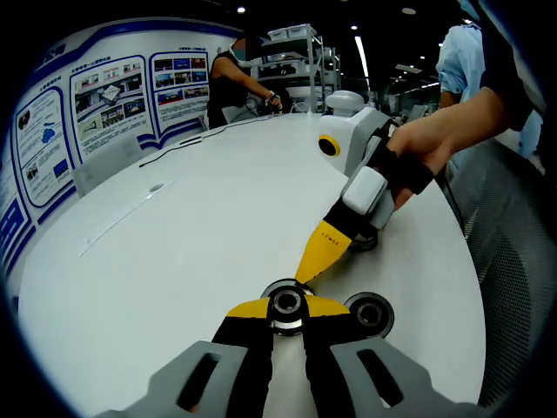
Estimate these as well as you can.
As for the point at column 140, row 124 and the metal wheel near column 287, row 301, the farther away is the point at column 140, row 124.
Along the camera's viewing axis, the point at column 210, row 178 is 0.364 m out.
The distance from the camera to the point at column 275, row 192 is 0.288 m.
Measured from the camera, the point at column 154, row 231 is 0.228 m away.
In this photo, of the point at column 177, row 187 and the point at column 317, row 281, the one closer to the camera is the point at column 317, row 281.
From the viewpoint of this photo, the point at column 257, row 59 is 2.343 m away.
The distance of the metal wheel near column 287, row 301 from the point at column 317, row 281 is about 0.043 m.
